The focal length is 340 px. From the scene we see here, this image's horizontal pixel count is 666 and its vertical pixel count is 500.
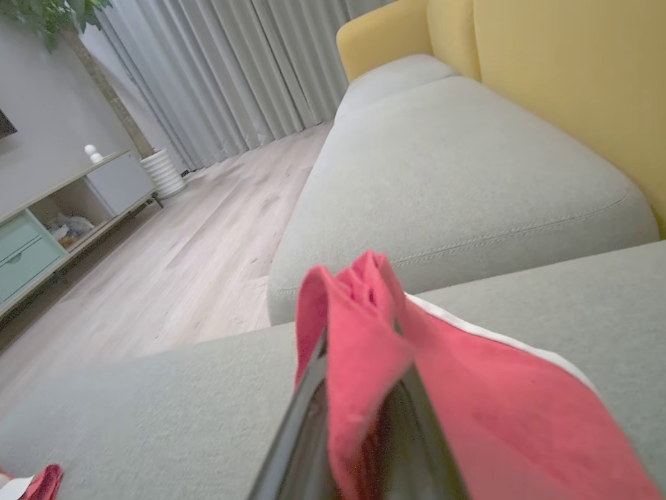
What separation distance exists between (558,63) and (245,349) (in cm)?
73.3

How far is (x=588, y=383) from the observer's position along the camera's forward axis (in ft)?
0.581

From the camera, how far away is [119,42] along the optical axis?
336.3 cm

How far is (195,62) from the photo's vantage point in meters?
3.387

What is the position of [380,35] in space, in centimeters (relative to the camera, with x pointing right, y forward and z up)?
(31.5, 232.8, 139.9)

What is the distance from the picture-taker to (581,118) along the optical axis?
22.63 inches

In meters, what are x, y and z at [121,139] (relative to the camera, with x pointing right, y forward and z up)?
(-1.852, 3.202, 0.967)

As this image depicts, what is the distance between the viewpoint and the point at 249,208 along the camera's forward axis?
2.067 meters

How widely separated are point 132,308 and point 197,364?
1379mm

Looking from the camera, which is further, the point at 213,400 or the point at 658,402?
the point at 213,400

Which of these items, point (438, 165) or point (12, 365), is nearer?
point (438, 165)

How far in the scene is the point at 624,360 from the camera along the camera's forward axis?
19.1 cm

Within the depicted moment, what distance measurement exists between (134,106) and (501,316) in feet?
13.260

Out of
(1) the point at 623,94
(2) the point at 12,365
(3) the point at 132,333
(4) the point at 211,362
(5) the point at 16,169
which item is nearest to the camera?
(4) the point at 211,362

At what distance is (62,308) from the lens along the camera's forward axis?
1.890 meters

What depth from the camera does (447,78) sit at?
127.1 cm

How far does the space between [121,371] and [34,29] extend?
11.139ft

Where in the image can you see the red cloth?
(468, 410)
